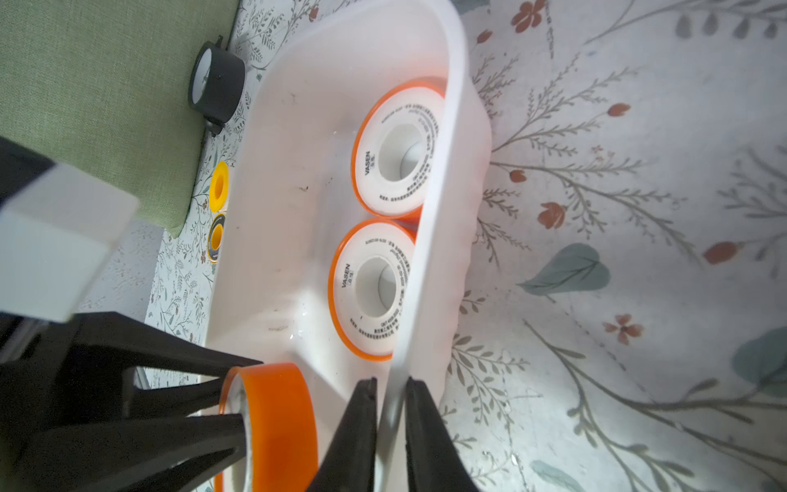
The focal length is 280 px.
forward gap from the gripper tips along the gripper's axis to the orange spool at pixel [283, 433] - 0.7 cm
hand-cam up/down offset from the gripper axis to the orange spool at pixel [283, 433] - Down 3.1 cm
side shift to align with the orange spool at pixel [283, 433] - Left 4.5 cm
